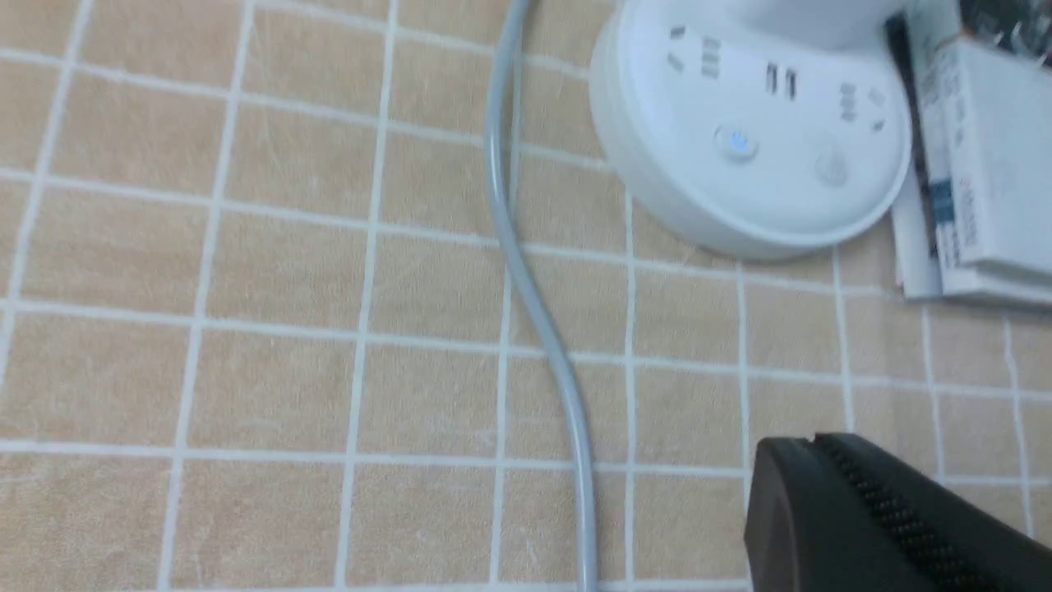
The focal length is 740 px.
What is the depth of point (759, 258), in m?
0.311
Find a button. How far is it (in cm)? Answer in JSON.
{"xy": [735, 145], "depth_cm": 29.4}
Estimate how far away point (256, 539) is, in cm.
22.6
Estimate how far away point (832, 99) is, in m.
0.323
